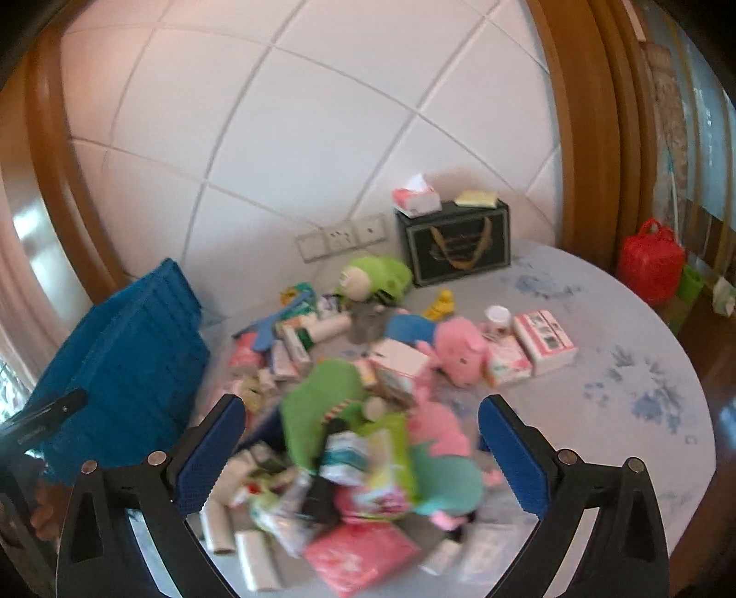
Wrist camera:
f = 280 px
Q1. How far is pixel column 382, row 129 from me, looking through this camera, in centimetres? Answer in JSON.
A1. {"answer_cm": 61.8}

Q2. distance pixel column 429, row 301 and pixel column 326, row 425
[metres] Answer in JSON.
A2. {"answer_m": 0.412}

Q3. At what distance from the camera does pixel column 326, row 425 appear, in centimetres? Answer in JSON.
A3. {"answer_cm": 37.3}

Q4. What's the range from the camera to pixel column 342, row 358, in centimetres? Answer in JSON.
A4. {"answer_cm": 60.8}

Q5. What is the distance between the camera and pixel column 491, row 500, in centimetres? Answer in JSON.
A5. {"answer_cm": 29.8}

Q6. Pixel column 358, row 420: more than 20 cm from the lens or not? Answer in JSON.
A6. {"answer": true}

